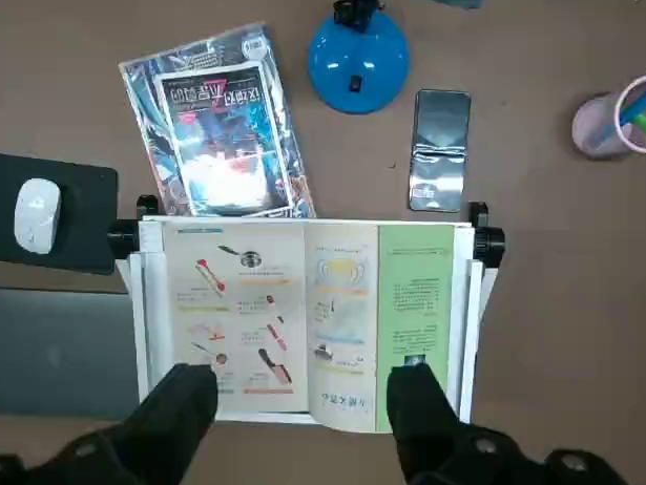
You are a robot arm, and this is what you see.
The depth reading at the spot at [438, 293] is 46.0 centimeters.
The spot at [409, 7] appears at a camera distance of 55.3 centimeters.
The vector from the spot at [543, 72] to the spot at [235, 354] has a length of 55.9 centimeters.
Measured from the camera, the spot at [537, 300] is 60.0 centimeters away.
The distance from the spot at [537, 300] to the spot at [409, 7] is 45.9 centimeters.
